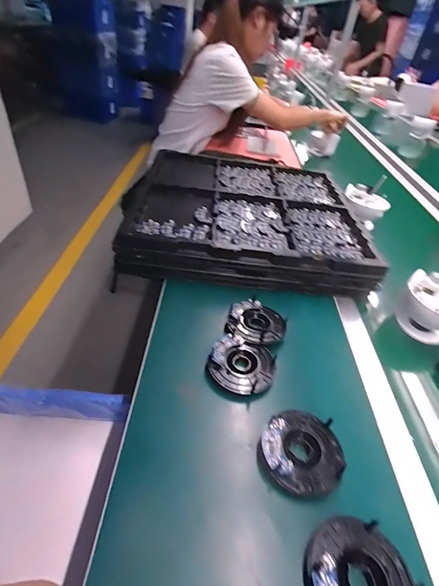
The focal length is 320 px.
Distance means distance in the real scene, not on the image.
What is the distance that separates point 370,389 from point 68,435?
546 mm

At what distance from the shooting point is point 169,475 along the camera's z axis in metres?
0.58

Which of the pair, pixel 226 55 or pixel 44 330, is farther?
pixel 44 330

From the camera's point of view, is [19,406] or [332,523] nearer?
[332,523]

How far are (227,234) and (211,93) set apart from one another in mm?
728

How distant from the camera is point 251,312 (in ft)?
1.90

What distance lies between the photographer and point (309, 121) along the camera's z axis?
1.19 meters

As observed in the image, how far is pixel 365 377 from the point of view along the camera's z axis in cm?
52.6

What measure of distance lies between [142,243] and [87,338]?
46.84 inches

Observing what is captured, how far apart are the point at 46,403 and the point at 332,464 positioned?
52.1cm

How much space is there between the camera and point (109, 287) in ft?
5.57

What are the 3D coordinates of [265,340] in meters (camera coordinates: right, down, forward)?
(0.075, 0.078, 0.528)

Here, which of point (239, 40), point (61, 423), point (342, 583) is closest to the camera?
point (342, 583)

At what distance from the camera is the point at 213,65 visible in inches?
41.24

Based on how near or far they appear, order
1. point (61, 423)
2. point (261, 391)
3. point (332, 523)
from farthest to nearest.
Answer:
point (61, 423), point (261, 391), point (332, 523)

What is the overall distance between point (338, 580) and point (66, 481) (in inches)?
18.77

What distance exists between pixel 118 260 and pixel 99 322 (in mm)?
1123

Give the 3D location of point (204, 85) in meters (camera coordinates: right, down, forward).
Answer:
(-0.052, -0.702, 1.096)

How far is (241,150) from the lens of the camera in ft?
4.17

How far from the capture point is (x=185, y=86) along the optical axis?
3.718ft

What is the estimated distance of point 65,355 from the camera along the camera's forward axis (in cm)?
157.1

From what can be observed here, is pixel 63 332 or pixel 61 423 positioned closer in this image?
pixel 61 423

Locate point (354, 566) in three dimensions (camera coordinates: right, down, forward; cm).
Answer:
(13.4, 27.2, 32.2)
